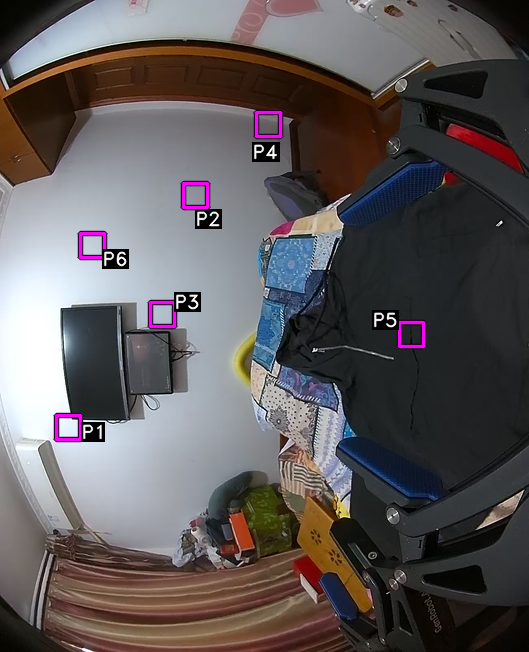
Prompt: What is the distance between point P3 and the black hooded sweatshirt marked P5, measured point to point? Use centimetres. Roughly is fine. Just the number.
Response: 142

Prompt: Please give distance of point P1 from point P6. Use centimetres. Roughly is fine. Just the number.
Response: 124

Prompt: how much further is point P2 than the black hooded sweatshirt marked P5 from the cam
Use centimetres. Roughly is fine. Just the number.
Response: 113

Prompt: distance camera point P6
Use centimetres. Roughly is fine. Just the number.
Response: 125

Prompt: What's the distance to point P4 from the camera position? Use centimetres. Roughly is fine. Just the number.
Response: 163

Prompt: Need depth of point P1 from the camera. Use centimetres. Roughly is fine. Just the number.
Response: 122

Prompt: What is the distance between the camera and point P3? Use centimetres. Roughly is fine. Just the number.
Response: 146

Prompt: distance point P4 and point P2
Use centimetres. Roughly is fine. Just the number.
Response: 102

